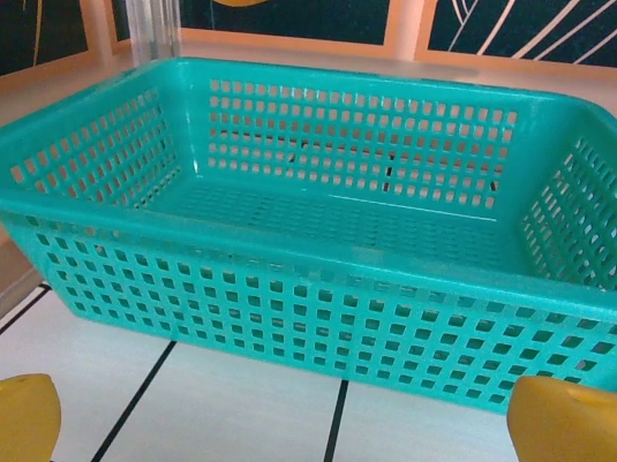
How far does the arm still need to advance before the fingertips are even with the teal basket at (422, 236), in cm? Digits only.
24.7
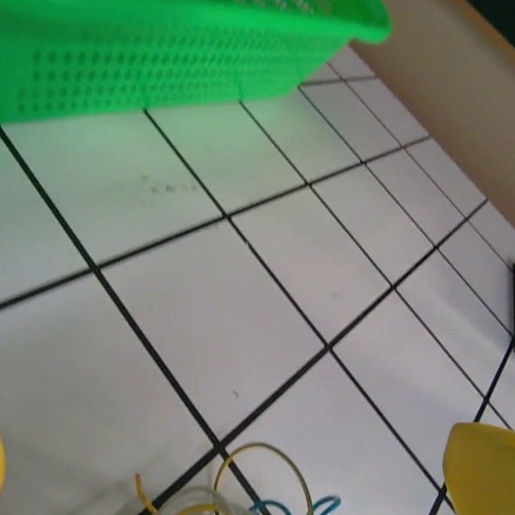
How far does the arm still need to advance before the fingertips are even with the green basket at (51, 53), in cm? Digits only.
15.2
